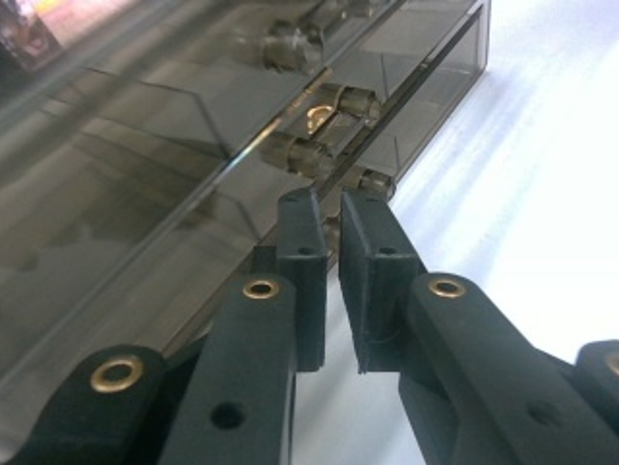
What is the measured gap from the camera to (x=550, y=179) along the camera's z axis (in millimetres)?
161

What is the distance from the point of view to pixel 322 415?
12.6cm

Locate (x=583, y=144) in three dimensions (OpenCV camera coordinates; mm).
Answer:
(108, -35, 167)

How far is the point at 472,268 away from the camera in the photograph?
0.475 ft

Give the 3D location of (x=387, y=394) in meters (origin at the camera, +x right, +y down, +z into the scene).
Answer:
(0.023, 0.048, 0.126)

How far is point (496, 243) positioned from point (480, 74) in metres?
0.102

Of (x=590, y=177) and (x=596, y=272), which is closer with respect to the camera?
(x=596, y=272)

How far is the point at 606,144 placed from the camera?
0.541 ft

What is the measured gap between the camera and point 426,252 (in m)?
0.153

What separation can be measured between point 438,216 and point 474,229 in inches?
0.57

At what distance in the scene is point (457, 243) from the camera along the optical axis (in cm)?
15.2

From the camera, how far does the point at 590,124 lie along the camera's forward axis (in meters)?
0.172

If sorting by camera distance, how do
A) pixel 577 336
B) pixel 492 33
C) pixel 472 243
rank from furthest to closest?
pixel 492 33 > pixel 472 243 > pixel 577 336

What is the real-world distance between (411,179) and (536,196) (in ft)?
0.155

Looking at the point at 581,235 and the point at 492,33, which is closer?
the point at 581,235

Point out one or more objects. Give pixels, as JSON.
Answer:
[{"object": "knob", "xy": [294, 152]}]

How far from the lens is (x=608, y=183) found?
0.154 metres

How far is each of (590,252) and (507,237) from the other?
25 millimetres
